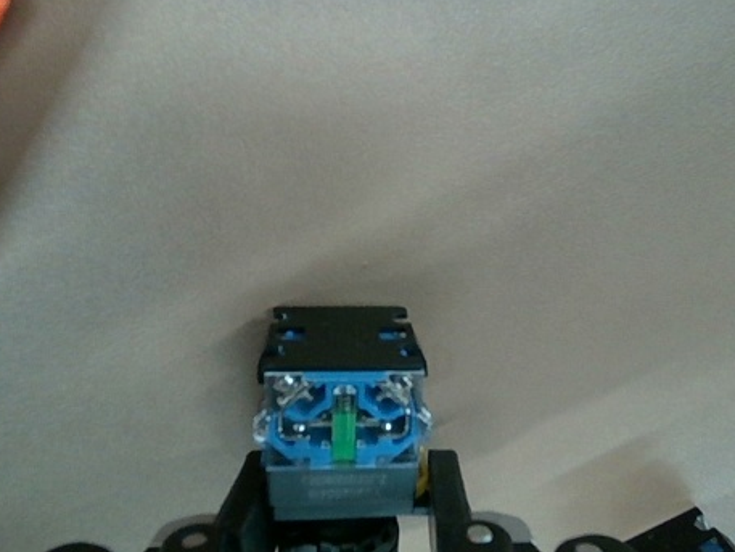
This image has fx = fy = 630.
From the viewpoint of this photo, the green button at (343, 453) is 0.132m away.
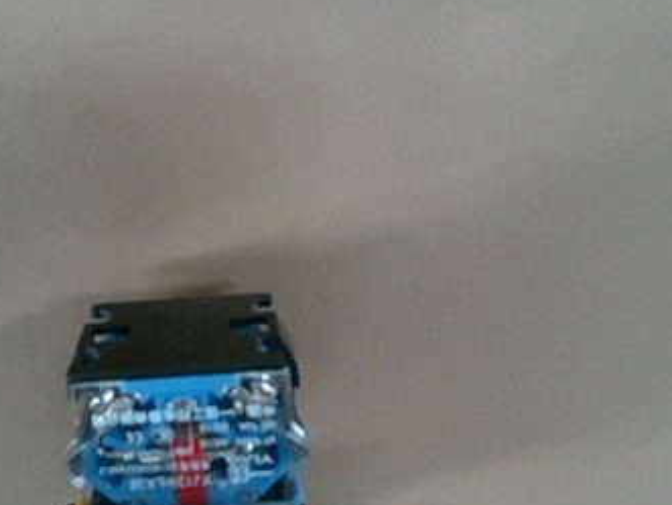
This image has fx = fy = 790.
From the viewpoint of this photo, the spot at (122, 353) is 0.122m away.
